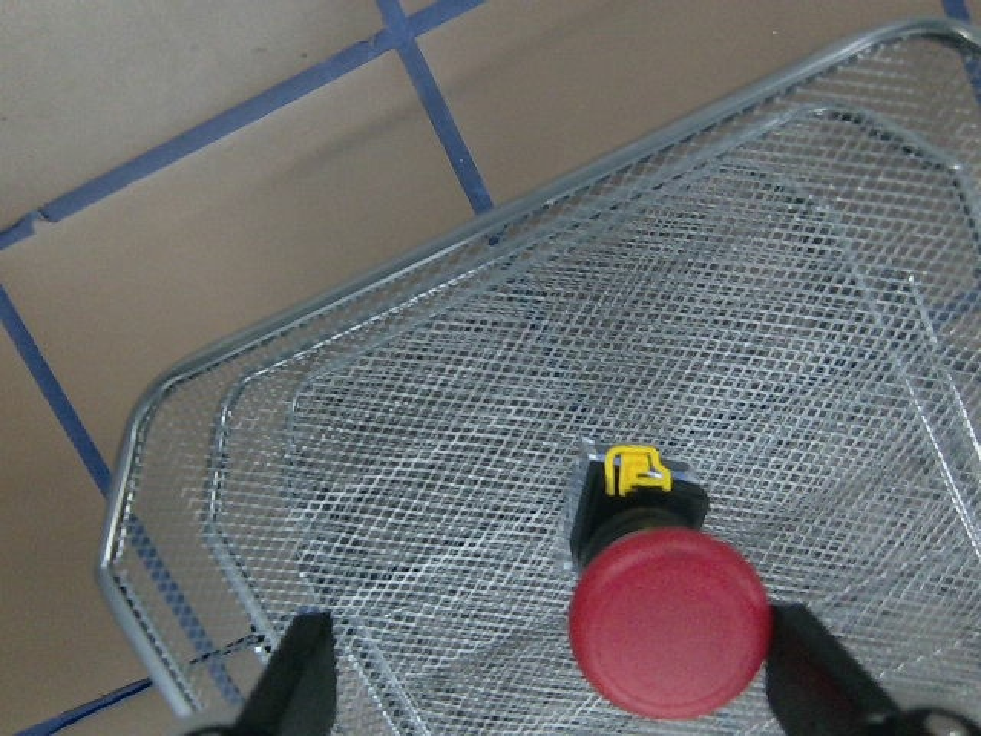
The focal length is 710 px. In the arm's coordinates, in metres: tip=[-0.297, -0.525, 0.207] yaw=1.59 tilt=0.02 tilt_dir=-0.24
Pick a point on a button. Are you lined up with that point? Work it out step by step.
Button: at (667, 621)
Where the gripper would land: (520, 439)
Error right in the image ≈ 0.023 m
Error up in the image ≈ 0.011 m (measured in the arm's xy plane; from this camera angle, the point appears below the landing spot)
Image right, in the arm's axes = (cos(yaw), sin(yaw)) = (cos(1.59), sin(1.59)) = (-0.019, 1.000)
Image up, in the arm's axes = (-sin(yaw), cos(yaw)) = (-1.000, -0.019)
Move = error right × image right + error up × image up = 0.023 × (-0.019, 1.000) + 0.011 × (-1.000, -0.019) = (-0.011, 0.023) m
Target = tip + move = (-0.297, -0.525) + (-0.011, 0.023) = (-0.308, -0.502) m
Distance to move = √((-0.011)² + 0.023²) = 0.025 m
Lined up (within 0.02 m)? 0.025 ≥ 0.02, so no
